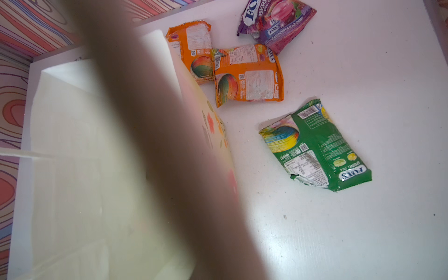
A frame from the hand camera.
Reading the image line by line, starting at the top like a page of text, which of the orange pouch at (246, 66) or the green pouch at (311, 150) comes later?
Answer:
the green pouch
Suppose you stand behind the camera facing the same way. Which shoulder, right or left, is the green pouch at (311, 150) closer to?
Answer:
right
